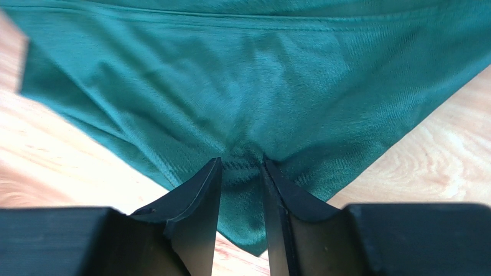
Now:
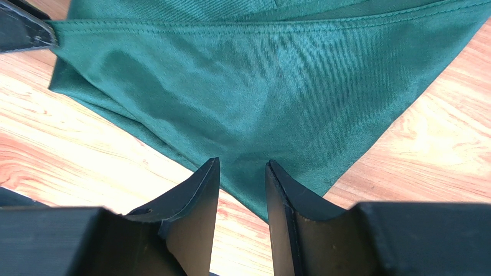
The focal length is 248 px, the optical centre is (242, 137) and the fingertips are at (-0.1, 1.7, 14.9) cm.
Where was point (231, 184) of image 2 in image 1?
[224, 221]
